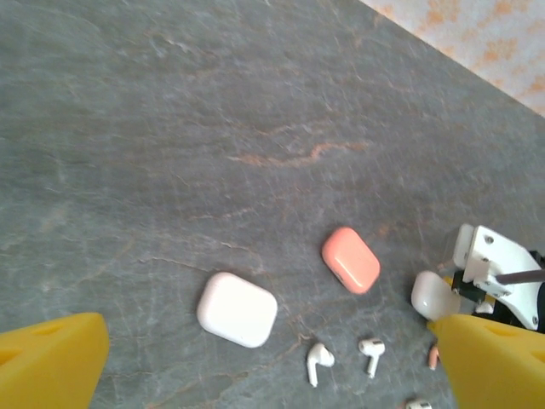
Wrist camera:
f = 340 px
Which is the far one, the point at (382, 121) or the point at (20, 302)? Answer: The point at (382, 121).
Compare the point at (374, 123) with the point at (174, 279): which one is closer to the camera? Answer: The point at (174, 279).
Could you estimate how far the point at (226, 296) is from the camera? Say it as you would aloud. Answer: Two hundred forty-five millimetres.
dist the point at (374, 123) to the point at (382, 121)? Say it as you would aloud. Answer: Eighteen millimetres.
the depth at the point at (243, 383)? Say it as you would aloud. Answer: Two hundred fifty-one millimetres.
